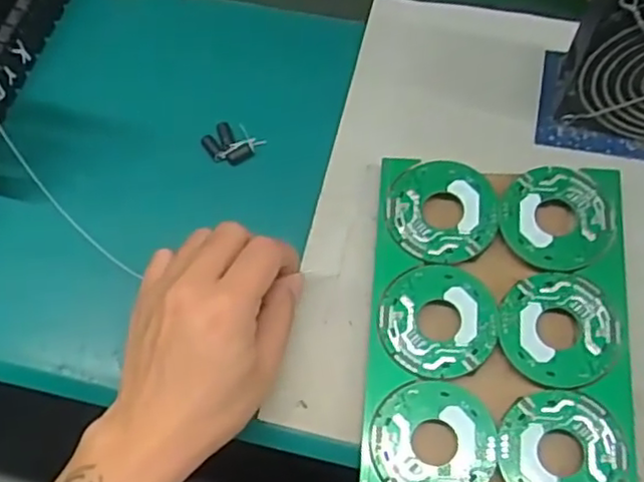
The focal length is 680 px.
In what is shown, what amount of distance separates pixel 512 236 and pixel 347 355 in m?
0.124

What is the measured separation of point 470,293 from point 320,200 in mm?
115

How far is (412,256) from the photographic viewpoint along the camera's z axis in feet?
1.360

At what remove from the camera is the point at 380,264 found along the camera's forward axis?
0.415 meters

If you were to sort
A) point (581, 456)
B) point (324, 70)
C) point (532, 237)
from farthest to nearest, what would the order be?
1. point (324, 70)
2. point (532, 237)
3. point (581, 456)

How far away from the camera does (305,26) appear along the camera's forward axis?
1.637ft

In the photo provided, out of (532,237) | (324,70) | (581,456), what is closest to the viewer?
(581,456)

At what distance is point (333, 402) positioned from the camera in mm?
393

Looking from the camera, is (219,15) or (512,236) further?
(219,15)

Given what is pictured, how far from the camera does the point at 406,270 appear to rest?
0.412 m

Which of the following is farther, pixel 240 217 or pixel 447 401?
pixel 240 217

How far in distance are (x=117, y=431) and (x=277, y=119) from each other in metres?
0.236

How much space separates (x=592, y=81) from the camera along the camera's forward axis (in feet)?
1.345

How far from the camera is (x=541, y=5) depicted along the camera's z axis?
472 mm

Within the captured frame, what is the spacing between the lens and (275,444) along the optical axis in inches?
15.29

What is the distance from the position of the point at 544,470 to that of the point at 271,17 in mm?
357

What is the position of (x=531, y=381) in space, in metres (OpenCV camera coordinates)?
(0.120, 0.081, 0.383)

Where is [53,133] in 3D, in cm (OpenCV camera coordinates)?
(-18.2, -7.2, 47.2)

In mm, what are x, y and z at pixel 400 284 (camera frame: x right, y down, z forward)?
(48, 27, 408)

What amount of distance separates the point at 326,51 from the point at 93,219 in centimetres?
19.7

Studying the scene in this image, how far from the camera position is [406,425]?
0.374 metres

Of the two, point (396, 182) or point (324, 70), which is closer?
point (396, 182)

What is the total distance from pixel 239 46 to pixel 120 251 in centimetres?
17.3
